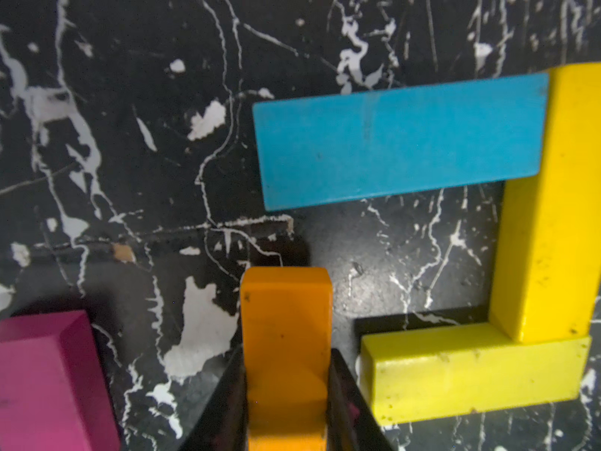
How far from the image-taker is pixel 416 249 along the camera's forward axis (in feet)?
0.328

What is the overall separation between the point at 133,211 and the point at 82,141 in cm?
2.5

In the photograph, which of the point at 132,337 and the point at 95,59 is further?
the point at 132,337

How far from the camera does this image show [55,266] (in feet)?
0.279

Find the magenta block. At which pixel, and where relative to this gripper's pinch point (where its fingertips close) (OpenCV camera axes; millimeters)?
[40,382], offset (-82, -1, -16)

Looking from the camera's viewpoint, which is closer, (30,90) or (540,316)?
(30,90)

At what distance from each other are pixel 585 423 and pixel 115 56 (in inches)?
9.93

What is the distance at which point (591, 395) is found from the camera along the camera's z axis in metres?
0.130

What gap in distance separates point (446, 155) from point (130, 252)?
10.9 cm

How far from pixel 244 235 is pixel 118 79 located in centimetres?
6.0

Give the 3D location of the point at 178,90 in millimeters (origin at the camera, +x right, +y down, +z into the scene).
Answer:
(-39, -40, 78)

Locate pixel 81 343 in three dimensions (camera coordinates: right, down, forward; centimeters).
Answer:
(-7.7, 3.9, 8.6)

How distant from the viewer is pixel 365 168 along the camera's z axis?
0.249 feet

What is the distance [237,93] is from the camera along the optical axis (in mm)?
80

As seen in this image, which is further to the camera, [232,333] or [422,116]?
[232,333]

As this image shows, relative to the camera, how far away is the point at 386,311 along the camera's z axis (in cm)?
10.5

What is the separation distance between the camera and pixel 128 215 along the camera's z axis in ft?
0.277

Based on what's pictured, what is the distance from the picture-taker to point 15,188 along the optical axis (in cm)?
7.8
